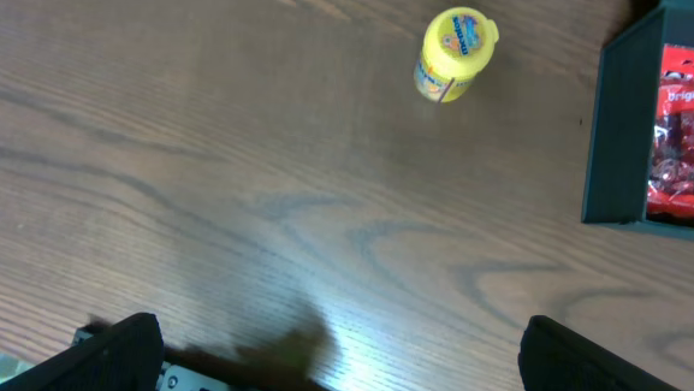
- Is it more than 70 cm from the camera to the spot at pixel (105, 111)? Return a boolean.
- False
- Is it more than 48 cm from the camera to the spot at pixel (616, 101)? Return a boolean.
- False
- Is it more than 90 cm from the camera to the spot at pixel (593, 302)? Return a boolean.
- False
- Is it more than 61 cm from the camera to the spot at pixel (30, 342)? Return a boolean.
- False
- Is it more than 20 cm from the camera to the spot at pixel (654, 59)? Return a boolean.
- True
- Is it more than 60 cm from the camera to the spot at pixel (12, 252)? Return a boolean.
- False
